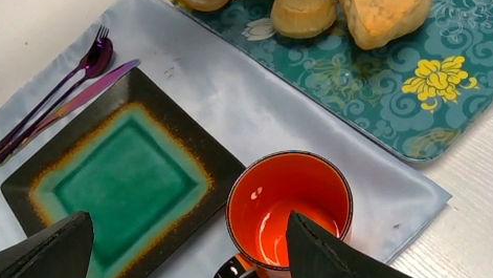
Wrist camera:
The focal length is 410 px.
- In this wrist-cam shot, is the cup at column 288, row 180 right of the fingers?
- Yep
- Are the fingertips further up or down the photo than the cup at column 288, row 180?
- Down
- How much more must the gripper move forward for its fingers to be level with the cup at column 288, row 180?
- 0.125 m
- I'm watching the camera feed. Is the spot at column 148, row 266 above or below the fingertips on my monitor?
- Below
